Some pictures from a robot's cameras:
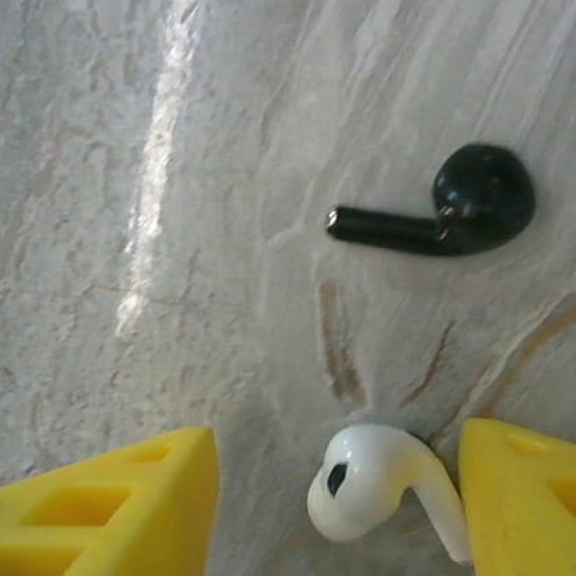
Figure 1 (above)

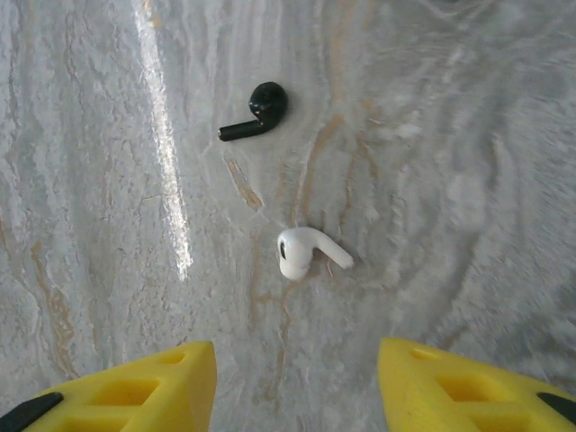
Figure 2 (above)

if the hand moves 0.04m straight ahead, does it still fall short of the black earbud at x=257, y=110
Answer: Yes.
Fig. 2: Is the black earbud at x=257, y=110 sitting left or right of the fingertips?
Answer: left
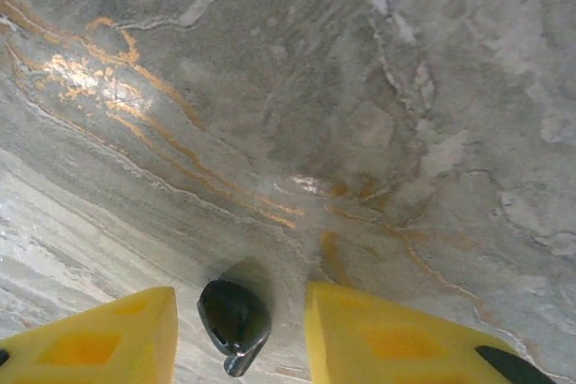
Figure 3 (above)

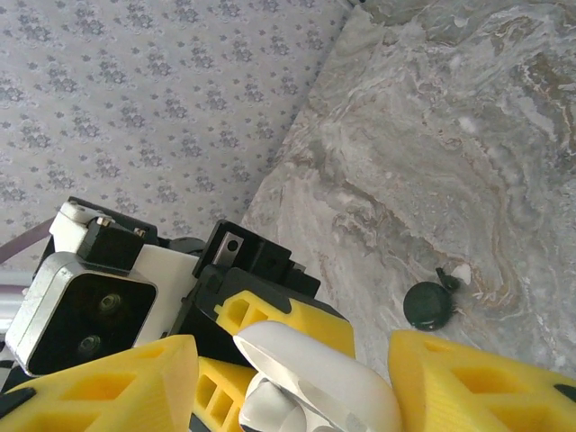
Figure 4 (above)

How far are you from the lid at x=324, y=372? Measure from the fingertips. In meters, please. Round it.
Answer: 0.01
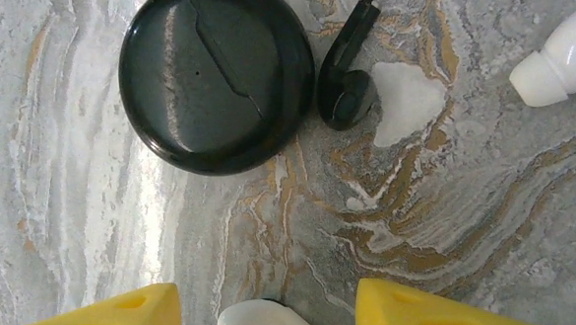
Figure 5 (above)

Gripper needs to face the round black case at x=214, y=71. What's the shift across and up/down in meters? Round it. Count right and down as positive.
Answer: [-0.01, -0.05]
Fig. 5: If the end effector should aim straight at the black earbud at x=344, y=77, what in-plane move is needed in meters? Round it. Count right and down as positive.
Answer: [0.02, -0.05]
